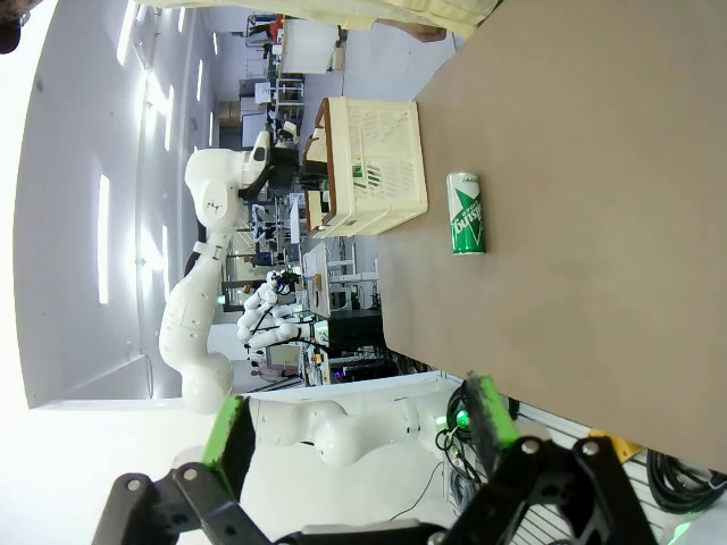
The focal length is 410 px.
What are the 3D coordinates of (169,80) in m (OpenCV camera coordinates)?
(-2.405, -2.496, 4.275)

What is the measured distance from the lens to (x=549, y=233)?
48.8 centimetres

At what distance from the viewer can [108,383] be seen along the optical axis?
278.6cm

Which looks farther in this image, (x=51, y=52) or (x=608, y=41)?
(x=51, y=52)

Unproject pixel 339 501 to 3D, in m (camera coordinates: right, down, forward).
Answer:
(-0.089, 0.825, 1.373)

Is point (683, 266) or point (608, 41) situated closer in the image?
point (683, 266)

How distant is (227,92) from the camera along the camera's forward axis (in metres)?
5.14

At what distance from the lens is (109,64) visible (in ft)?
9.01

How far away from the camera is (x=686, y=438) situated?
11.17 inches

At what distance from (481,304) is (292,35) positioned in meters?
4.84

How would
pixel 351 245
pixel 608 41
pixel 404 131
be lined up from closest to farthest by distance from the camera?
pixel 608 41 → pixel 404 131 → pixel 351 245

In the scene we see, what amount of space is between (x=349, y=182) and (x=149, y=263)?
3750 mm

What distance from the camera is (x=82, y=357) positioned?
246.3 cm

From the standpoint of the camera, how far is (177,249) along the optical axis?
4678 millimetres

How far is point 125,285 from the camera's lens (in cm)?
328.5

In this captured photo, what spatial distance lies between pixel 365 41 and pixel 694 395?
4270mm

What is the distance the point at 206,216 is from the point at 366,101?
0.41 m

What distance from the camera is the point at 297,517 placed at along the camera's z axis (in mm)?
1323

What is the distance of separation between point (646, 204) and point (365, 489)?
1406mm

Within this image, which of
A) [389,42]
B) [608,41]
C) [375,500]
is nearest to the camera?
[608,41]

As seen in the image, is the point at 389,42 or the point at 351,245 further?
the point at 351,245

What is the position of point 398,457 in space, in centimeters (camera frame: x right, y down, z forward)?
(13.4, 67.3, 145.5)

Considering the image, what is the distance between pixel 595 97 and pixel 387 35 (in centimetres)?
330.6
